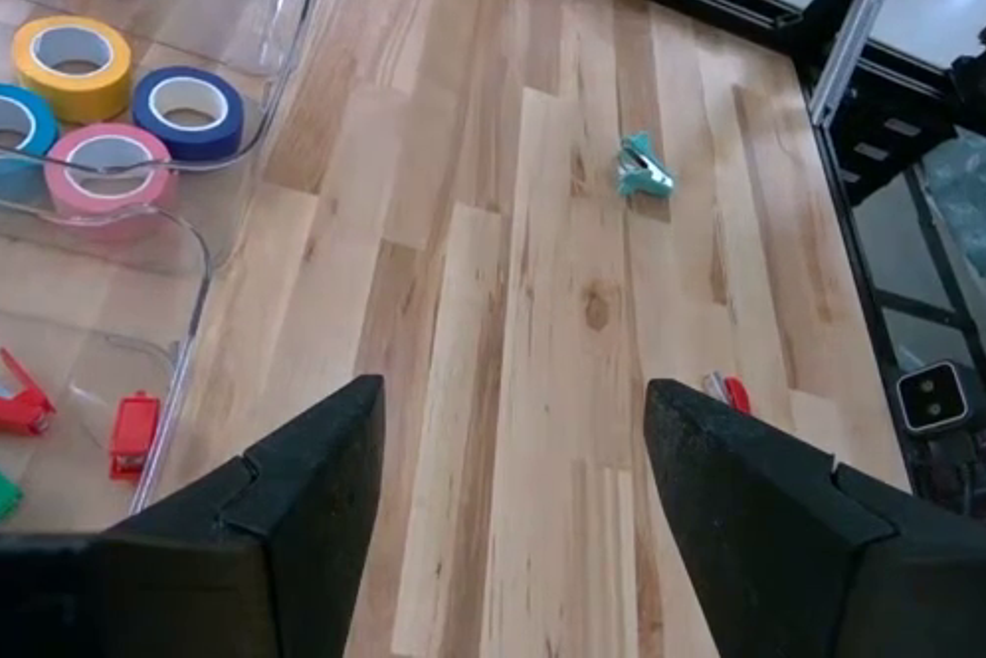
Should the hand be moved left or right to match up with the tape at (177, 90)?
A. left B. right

A

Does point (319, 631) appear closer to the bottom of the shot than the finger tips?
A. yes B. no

A

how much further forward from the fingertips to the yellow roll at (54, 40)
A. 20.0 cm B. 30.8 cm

B

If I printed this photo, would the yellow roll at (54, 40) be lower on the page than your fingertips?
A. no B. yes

A

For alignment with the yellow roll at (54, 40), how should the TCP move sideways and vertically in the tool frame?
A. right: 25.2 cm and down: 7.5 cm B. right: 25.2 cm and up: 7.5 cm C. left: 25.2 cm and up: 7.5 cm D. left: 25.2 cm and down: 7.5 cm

C

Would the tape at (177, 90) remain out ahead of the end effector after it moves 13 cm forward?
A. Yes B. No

A

